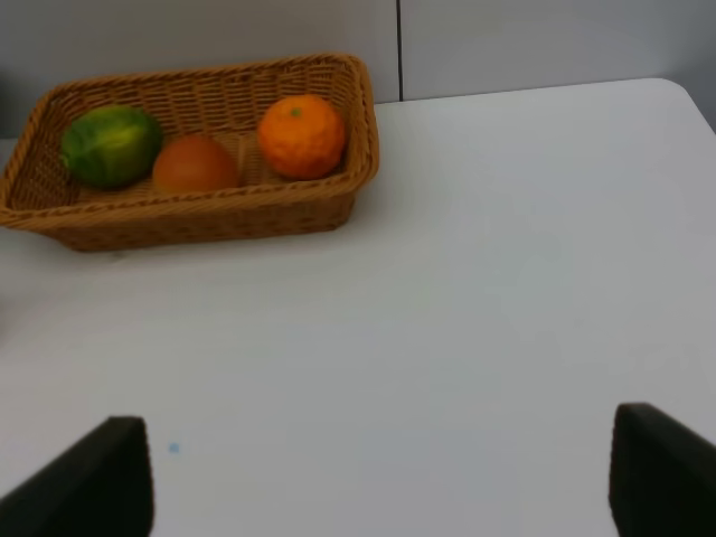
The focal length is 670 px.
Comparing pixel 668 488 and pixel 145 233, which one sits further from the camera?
pixel 145 233

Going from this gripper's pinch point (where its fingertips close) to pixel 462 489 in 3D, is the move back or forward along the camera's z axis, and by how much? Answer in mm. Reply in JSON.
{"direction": "forward", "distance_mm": 282}

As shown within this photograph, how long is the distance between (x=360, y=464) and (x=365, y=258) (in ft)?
0.60

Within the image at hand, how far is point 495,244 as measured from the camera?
54.7 cm

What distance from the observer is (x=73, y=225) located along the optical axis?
50.5 centimetres

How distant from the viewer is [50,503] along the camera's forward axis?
0.09 m

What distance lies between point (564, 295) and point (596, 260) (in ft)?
0.16

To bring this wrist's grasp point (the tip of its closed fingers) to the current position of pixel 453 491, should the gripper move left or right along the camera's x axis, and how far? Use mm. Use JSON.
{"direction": "right", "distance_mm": 53}

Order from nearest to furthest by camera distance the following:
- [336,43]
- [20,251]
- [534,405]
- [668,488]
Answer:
[668,488], [534,405], [20,251], [336,43]

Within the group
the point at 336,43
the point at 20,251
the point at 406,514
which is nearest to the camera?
the point at 406,514

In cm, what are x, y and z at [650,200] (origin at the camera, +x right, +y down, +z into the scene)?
(24.6, -6.1, 56.9)

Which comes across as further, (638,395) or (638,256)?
(638,256)

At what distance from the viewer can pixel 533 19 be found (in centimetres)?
64.9

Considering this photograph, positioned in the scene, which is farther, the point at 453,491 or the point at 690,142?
the point at 690,142

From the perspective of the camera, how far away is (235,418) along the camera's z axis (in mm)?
449

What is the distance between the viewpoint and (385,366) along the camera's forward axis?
0.47 meters

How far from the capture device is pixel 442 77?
0.69 meters

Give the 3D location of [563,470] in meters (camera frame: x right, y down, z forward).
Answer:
(0.123, 0.117, 0.405)

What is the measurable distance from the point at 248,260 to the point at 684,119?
434mm

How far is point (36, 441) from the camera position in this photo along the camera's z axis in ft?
1.48

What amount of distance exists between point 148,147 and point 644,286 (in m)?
0.42

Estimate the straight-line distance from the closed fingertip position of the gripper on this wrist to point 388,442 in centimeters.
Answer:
31.7

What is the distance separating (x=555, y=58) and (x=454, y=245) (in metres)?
0.26

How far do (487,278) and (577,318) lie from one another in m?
0.07

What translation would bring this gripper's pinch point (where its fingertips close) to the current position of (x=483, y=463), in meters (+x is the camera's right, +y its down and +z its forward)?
(0.073, 0.085, 0.292)

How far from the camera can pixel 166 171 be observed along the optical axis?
21.73 inches

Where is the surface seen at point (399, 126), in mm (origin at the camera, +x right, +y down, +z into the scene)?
(44, -148, 680)
